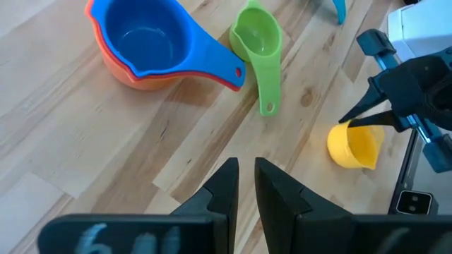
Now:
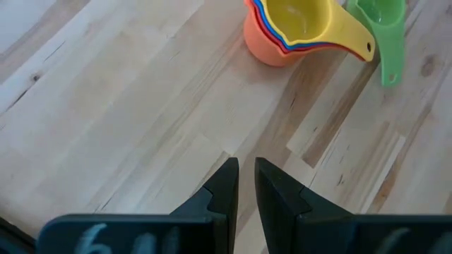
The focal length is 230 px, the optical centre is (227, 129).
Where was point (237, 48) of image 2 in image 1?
[95, 65]
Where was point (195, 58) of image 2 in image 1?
[31, 73]
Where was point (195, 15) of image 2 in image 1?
[34, 18]
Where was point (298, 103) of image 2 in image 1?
[170, 132]
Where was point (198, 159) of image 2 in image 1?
[24, 206]
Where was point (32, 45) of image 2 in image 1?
out of view
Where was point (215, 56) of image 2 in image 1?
[62, 73]
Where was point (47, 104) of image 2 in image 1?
out of view
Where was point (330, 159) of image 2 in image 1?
hidden
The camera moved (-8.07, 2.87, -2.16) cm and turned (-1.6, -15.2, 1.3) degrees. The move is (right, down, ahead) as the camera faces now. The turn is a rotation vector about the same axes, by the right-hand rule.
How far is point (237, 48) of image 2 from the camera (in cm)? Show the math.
Same point in image 1: (95, 65)
Lens distortion: small
With the camera's turn undone = (95, 65) rotated by (1.6, 15.2, -1.3) degrees = (165, 67)
Disparity in x = 165 - 237 = -72 px
Pixels from centre = 165 - 227 = -62 px
Depth = (focal length * move right - pixels from centre * move ahead) / disparity = (230 * (-8.07) - (-62) * (-2.16)) / (-72) = (-1856.1 - 133.92) / (-72) = -1990.02 / (-72) = 27.6 cm
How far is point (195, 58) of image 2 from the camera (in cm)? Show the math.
Same point in image 1: (31, 73)
Lens distortion: small
With the camera's turn undone = (31, 73) rotated by (1.6, 15.2, -1.3) degrees = (117, 79)
Disparity in x = 117 - 195 = -78 px
Pixels from centre = 117 - 227 = -110 px
Depth = (focal length * move right - pixels from centre * move ahead) / disparity = (230 * (-8.07) - (-110) * (-2.16)) / (-78) = (-1856.1 - 237.6) / (-78) = -2093.7 / (-78) = 26.8 cm
